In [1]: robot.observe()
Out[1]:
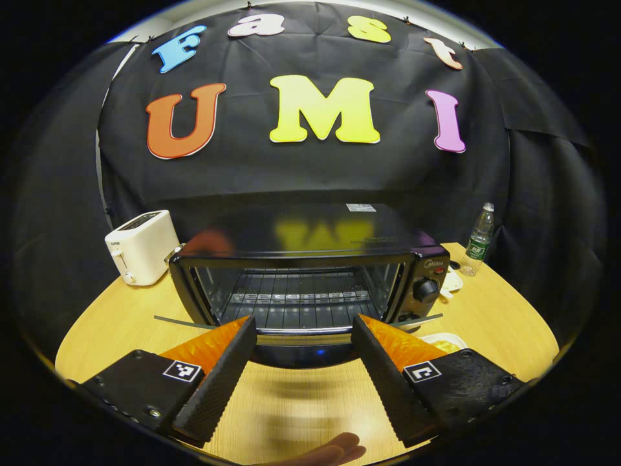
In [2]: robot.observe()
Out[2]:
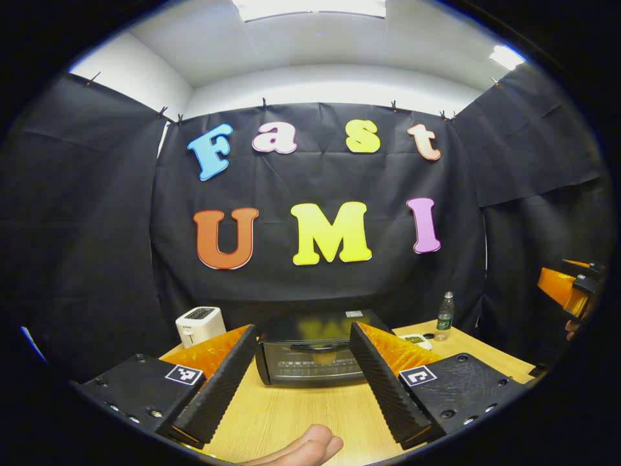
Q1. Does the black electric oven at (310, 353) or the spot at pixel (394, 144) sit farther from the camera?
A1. spot at pixel (394, 144)

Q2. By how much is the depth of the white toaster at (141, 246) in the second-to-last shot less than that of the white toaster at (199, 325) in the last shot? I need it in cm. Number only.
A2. 16.6

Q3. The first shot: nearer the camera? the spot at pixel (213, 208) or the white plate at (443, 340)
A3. white plate at (443, 340)

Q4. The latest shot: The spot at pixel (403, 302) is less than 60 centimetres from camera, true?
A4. No.

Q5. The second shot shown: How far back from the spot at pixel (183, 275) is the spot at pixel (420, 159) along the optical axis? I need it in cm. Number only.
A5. 14.6

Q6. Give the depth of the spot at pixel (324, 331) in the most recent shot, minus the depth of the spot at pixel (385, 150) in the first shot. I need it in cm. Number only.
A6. -10.1

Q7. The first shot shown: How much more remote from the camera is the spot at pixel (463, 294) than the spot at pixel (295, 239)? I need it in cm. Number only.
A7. 12.2

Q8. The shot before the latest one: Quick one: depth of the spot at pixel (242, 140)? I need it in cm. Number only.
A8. 50.0

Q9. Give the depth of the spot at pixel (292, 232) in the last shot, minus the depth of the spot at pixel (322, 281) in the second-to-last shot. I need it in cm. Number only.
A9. 47.5

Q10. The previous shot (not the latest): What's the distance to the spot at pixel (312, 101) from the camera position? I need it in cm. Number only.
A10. 47.9

